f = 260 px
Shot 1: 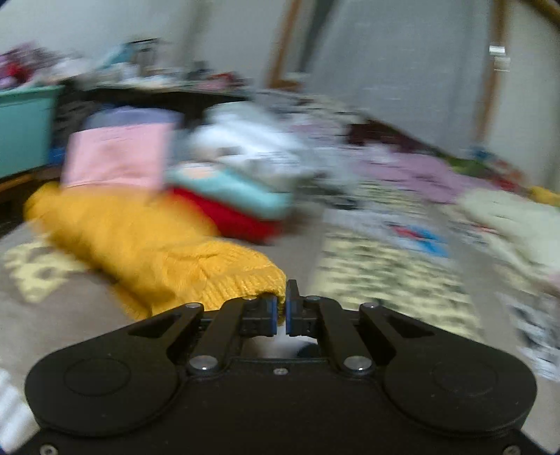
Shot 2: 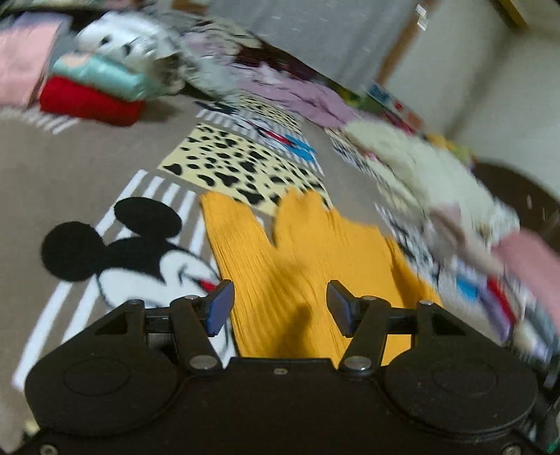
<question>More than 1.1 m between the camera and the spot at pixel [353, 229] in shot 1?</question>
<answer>no</answer>
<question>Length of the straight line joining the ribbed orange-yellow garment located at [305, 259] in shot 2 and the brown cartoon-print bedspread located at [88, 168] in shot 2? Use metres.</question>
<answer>0.287</answer>
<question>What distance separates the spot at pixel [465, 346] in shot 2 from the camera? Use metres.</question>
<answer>0.054</answer>
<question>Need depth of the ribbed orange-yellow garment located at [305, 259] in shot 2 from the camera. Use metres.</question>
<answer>0.302</answer>
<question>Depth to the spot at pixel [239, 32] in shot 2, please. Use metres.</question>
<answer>1.138</answer>
